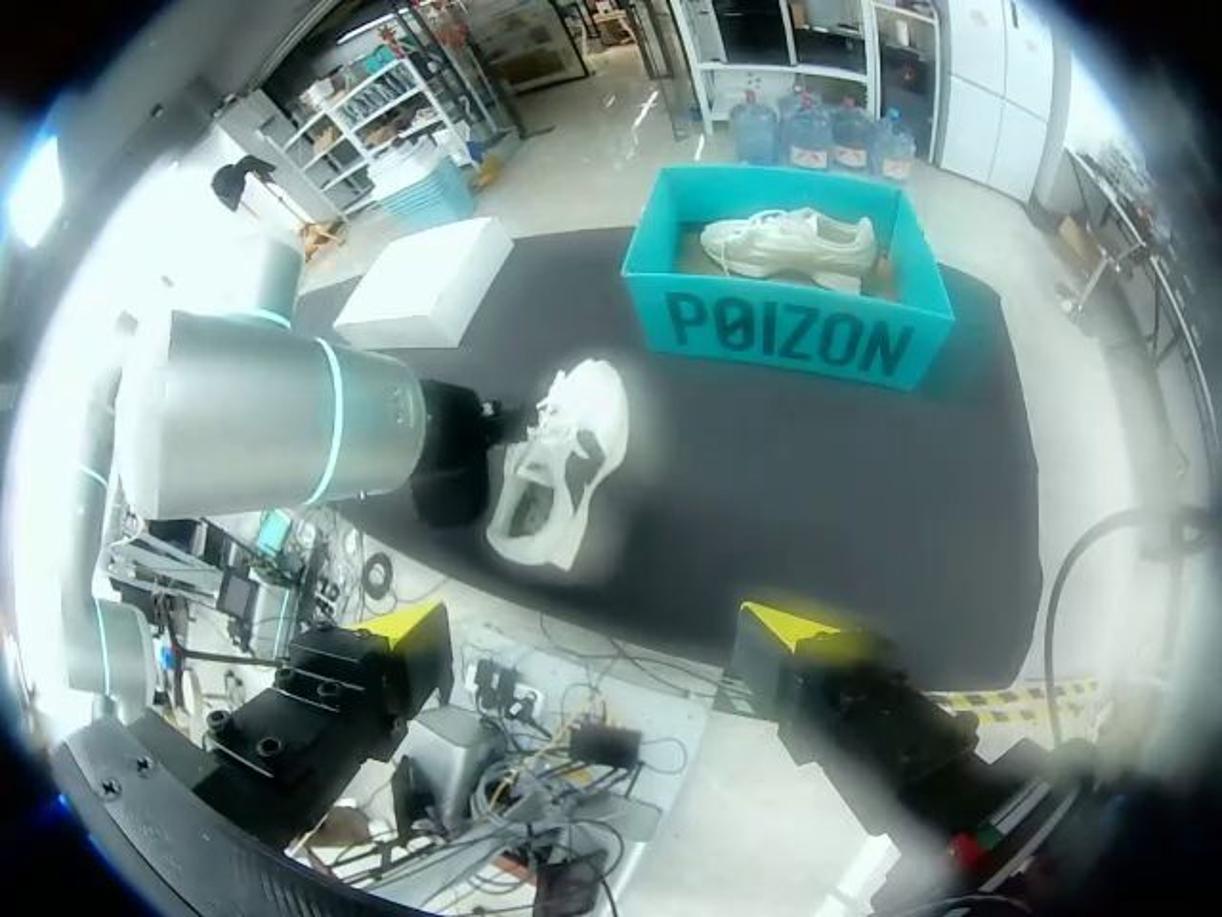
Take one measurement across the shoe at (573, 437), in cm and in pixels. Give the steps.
True size ≈ 27.8 cm
Opposite edges: (514, 560), (608, 366)
Apparent size = √((608 − 514)² + (560 − 366)²) = 216 px
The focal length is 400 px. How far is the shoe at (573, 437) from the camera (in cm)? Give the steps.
Depth = focal length × true size / apparent size = 400 × 27.8 / 216 = 51.5 cm
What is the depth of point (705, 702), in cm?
95.4
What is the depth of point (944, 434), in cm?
39.5
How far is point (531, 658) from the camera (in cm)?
110.6
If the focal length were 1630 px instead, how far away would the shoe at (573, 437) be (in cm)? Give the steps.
Depth = focal length × true size / apparent size = 1630 × 27.8 / 216 = 209.8 cm
